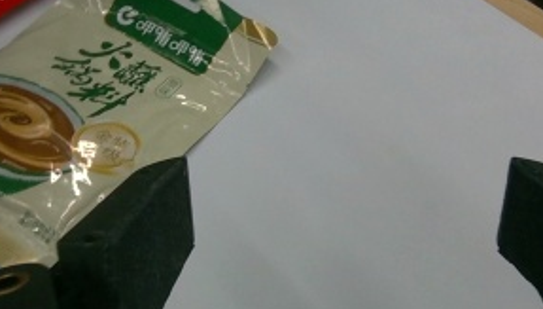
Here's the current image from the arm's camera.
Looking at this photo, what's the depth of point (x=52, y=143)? 7.6 inches.
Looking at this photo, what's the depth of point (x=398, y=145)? 9.2 inches.
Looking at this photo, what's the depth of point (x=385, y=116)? 9.7 inches.
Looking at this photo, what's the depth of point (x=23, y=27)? 10.0 inches.
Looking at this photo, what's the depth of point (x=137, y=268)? 2.9 inches.
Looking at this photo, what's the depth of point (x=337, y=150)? 8.9 inches.
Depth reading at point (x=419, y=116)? 9.8 inches.
